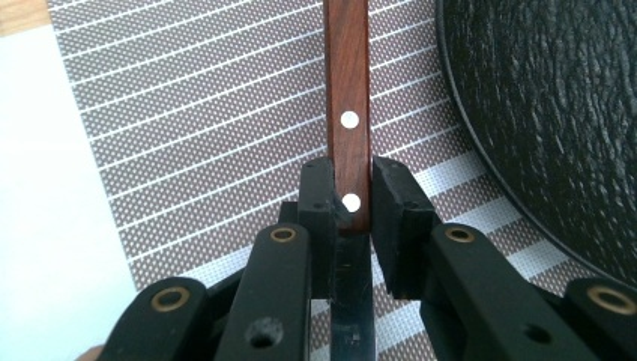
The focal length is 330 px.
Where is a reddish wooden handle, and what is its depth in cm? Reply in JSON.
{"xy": [352, 100], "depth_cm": 10.1}
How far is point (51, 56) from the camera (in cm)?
13.6
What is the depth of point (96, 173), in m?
0.128
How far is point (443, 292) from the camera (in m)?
0.069
